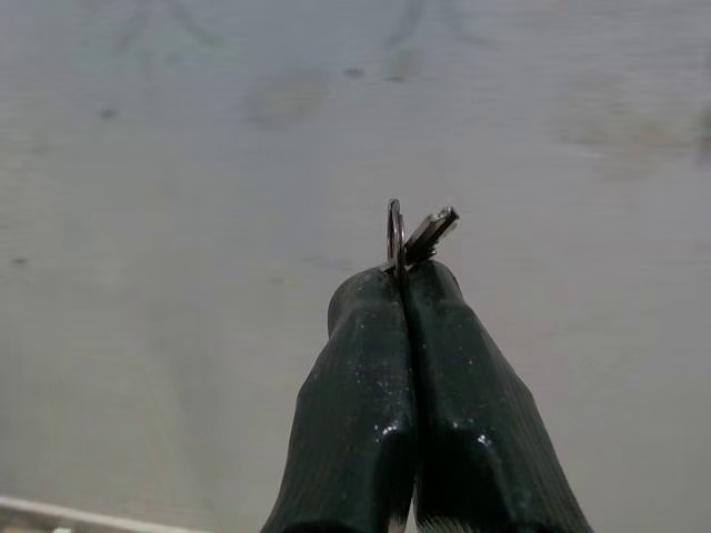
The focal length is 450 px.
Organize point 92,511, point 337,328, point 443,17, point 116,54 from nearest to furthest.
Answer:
1. point 337,328
2. point 443,17
3. point 116,54
4. point 92,511

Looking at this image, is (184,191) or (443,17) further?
(184,191)

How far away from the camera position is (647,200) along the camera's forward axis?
1.206 ft

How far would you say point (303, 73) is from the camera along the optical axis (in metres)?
0.37

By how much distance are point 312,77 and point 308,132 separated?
0.05 metres

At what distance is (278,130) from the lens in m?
0.40

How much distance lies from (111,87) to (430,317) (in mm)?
440

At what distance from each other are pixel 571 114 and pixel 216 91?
0.30 metres

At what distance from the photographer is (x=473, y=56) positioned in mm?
342

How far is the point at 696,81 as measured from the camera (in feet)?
1.06

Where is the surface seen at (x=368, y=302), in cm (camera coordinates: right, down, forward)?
(0.3, 0.8, 7.5)

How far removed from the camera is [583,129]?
1.153 ft

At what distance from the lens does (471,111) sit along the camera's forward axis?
0.36 meters

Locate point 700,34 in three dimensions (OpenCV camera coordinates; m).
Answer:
(0.240, -0.151, 0.309)

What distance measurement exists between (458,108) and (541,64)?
2.63 inches

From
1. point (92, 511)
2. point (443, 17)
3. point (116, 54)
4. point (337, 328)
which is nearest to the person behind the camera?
point (337, 328)

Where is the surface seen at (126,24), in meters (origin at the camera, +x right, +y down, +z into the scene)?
(-0.190, -0.195, 0.381)

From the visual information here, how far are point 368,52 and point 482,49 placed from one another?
88 mm

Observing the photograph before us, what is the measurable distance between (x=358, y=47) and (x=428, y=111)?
0.246 ft

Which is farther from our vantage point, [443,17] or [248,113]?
[248,113]

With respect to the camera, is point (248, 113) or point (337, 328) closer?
point (337, 328)

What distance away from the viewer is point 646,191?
0.36 meters

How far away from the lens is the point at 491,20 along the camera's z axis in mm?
328
